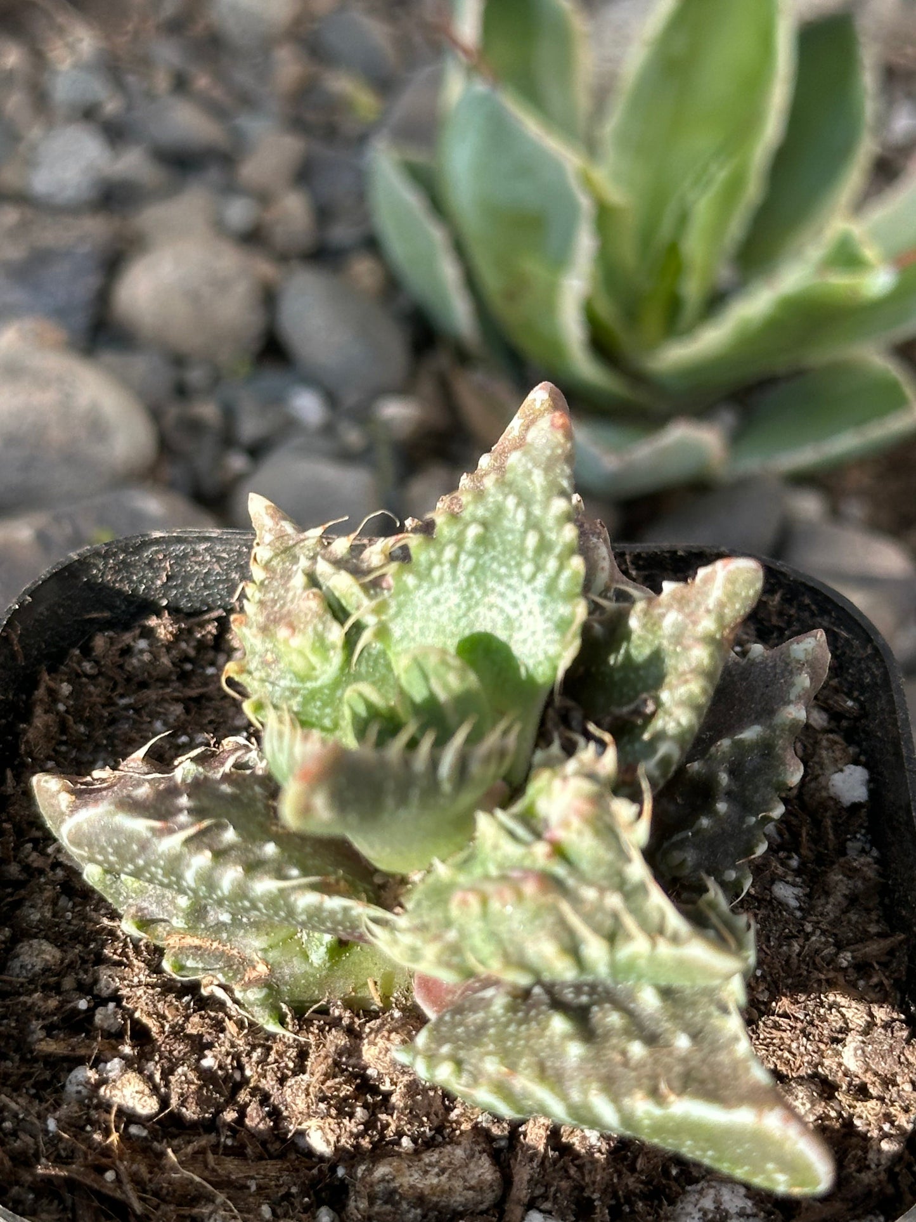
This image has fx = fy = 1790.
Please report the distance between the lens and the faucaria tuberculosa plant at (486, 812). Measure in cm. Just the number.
13.3

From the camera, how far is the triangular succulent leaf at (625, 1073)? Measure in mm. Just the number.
123

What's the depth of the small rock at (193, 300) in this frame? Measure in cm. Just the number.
31.8

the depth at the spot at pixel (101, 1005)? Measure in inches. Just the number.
6.1

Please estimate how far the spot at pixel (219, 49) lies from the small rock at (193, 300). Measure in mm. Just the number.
85

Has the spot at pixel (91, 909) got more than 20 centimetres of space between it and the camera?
No

